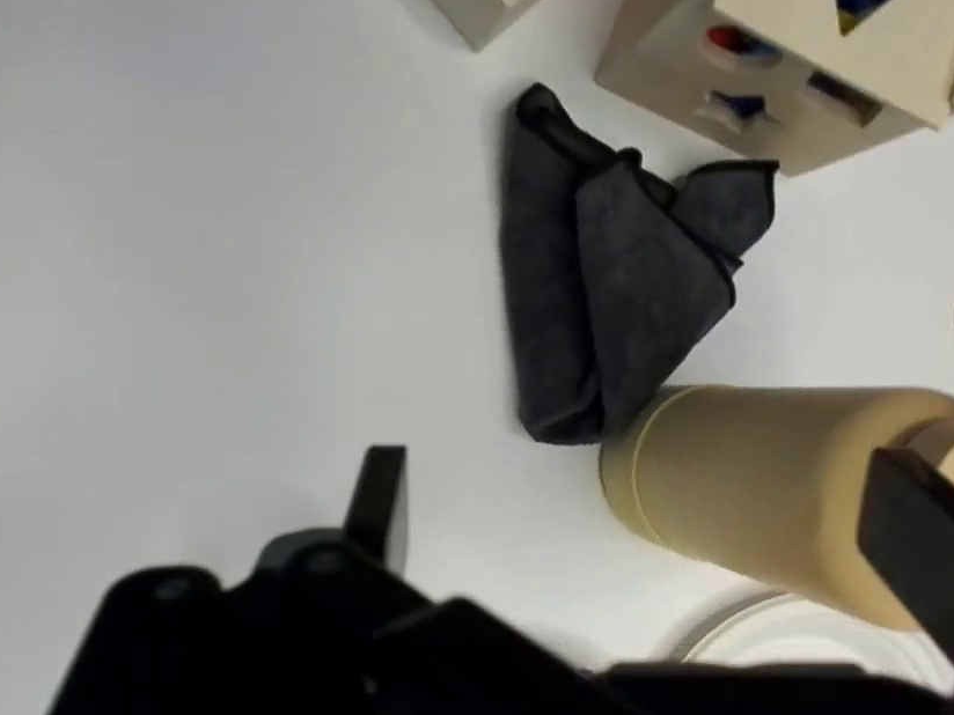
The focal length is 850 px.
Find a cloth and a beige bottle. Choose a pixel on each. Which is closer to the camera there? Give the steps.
Cloth: at (628, 245), depth: about 44.6 cm
Beige bottle: at (735, 467), depth: about 35.0 cm
Depths: 35.0 < 44.6
Closer: beige bottle
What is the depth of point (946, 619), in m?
0.13
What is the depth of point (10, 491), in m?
0.41
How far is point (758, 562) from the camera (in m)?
0.35
